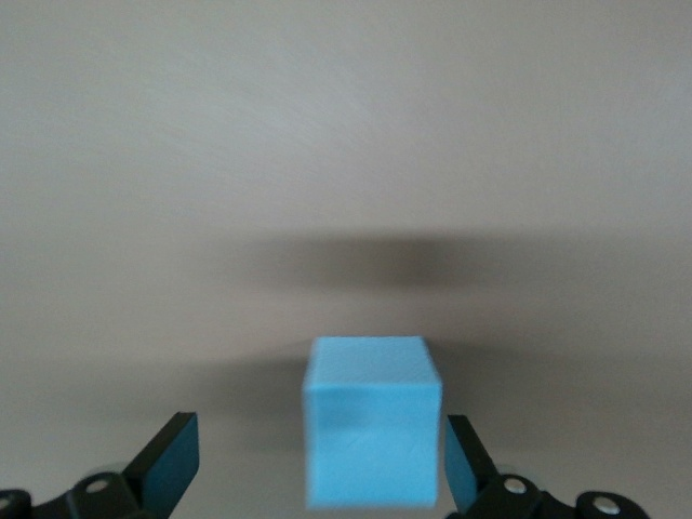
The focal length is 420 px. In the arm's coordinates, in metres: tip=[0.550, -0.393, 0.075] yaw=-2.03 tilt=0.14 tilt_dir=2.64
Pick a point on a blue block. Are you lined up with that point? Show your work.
Blue block: at (374, 422)
Where the gripper would land: (324, 413)
Gap right in the picture ≈ 0.021 m
Gap up in the picture ≈ -0.004 m
Picture right, in the arm's axes = (cos(yaw), sin(yaw)) = (cos(-2.03), sin(-2.03)) = (-0.443, -0.896)
Picture up, in the arm's axes = (-sin(yaw), cos(yaw)) = (0.896, -0.443)
Move = gap right × picture right + gap up × picture up = 0.021 × (-0.443, -0.896) + (-0.004) × (0.896, -0.443) = (-0.013, -0.017) m
Goal = tip + move = (0.550, -0.393) + (-0.013, -0.017) = (0.537, -0.410) m
Length of the move = √((-0.013)² + (-0.017)²) = 0.021 m
Lined up (within 0.02 m)? 0.021 ≥ 0.02, so no
